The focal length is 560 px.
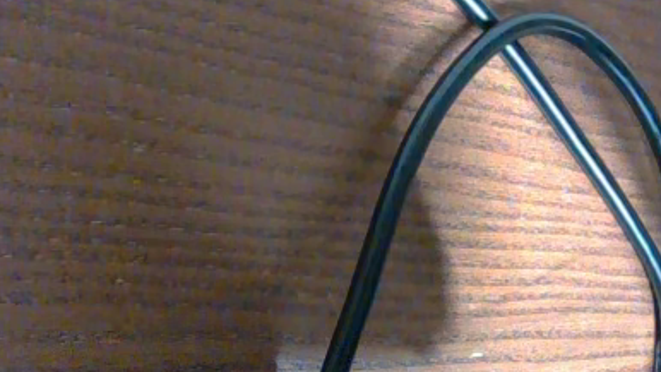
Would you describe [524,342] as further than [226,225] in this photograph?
Yes

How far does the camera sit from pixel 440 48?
0.10 metres

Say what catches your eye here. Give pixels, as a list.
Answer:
- thin black flexible cable [389, 210]

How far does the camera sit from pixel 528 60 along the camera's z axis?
11.0 cm

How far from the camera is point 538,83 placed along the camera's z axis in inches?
4.37

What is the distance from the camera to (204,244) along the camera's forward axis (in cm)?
9.3

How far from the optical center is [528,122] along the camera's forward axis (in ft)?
0.37

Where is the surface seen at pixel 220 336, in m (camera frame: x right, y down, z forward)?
(-0.018, 0.026, 0.094)

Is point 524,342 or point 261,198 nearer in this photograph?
point 261,198

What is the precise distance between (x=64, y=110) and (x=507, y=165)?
0.260ft

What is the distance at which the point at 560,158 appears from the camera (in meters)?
0.12

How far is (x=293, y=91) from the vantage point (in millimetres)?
96

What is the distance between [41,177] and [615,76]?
0.367 ft

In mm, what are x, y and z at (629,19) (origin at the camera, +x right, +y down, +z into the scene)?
(66, -37, 120)

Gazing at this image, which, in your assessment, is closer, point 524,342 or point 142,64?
point 142,64

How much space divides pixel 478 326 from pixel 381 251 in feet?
0.10

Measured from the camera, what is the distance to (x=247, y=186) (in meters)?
0.09
